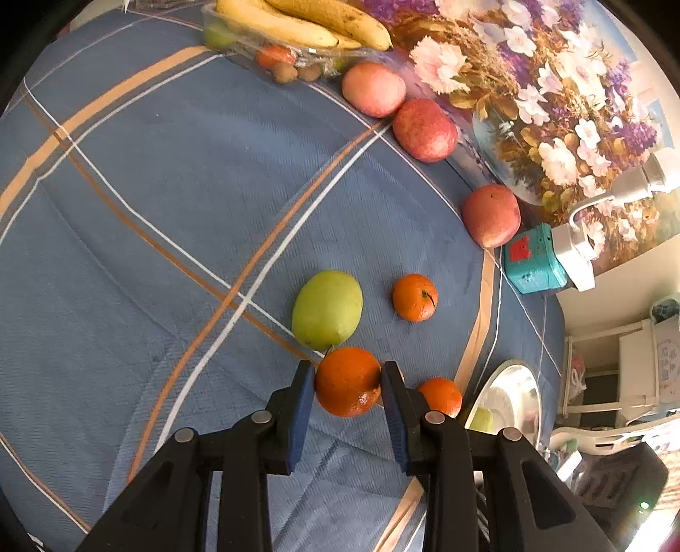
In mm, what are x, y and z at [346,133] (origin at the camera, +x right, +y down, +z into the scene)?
(2, -161, 218)

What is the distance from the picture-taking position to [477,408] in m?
0.21

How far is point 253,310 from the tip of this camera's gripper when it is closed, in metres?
0.07

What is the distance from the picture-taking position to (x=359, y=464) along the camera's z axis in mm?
164

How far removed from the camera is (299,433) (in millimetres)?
79

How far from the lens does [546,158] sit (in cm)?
23.5

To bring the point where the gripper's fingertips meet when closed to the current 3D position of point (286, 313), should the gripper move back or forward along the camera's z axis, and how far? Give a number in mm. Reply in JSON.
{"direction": "forward", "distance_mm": 31}

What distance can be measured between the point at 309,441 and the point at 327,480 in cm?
3.6

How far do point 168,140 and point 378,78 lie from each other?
0.696 feet

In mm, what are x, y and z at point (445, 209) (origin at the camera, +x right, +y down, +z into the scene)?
(116, -101, 269)

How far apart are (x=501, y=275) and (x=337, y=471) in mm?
312

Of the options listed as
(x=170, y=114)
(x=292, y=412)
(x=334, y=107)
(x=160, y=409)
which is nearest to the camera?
(x=292, y=412)

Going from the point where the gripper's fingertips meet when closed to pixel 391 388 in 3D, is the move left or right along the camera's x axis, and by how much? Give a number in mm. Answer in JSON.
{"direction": "right", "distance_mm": 18}

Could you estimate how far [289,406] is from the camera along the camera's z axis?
0.08m

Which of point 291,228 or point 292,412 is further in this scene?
point 291,228

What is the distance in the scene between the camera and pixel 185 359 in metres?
0.12

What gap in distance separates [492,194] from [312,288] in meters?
0.24

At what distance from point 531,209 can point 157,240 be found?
17.55 inches

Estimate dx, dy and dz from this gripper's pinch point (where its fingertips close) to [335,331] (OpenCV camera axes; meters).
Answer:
(-0.005, -0.017, 0.013)

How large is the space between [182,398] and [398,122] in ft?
1.05

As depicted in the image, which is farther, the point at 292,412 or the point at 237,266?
the point at 237,266

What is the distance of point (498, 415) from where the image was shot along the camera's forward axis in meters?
0.26

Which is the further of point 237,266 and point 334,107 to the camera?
point 334,107

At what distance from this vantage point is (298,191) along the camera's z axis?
0.18 metres

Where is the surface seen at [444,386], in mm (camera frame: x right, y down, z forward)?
(79, 69, 186)

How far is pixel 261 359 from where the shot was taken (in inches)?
5.83

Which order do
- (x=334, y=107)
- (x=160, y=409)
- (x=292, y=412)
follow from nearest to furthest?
(x=292, y=412) < (x=160, y=409) < (x=334, y=107)
